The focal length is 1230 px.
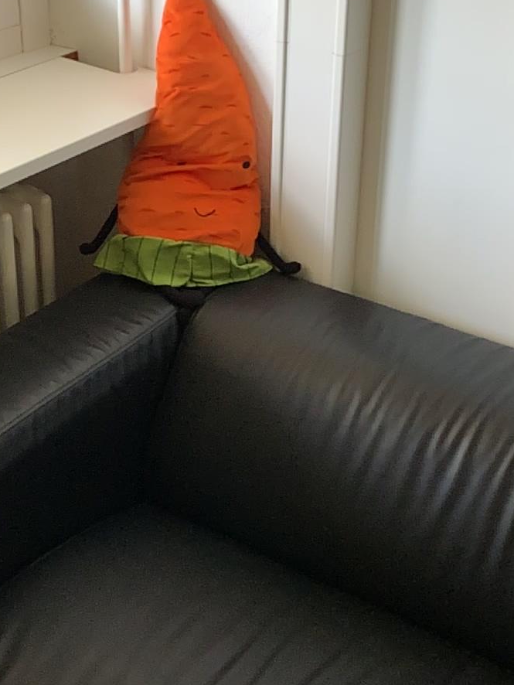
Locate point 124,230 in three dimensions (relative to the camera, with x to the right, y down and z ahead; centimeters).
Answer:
(-22, -18, 197)

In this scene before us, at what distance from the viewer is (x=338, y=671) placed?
163 cm

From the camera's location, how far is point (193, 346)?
6.23ft

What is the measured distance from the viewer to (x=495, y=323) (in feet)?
6.35

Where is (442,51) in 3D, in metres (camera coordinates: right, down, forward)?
(0.27, -0.43, 1.79)

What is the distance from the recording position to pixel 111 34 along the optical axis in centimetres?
207

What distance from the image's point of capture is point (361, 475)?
1757 mm

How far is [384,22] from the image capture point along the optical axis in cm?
183

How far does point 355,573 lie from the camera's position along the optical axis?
178 centimetres

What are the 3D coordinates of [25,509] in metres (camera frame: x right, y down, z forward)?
(-0.33, 0.24, 1.78)

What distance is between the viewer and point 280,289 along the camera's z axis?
80.0 inches

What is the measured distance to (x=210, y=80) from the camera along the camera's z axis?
1.93 m
